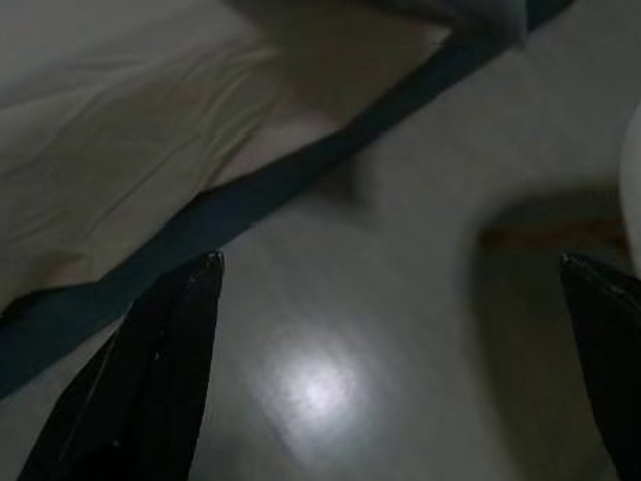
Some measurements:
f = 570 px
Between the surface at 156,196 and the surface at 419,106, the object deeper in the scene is the surface at 419,106.
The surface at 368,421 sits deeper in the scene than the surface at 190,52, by 0.36 m.
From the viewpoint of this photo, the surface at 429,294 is 0.84 m away.
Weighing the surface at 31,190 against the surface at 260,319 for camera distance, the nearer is the surface at 31,190.
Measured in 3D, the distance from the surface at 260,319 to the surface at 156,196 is 0.33 m.
